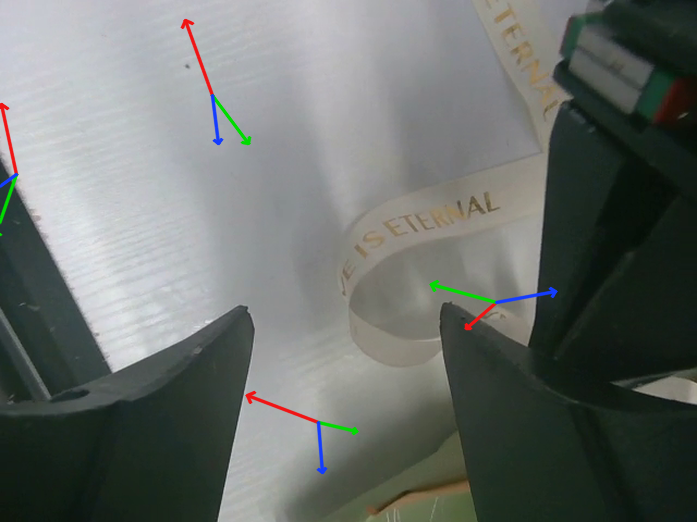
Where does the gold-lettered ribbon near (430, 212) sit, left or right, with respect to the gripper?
right

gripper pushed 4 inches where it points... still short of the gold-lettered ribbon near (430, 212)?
no

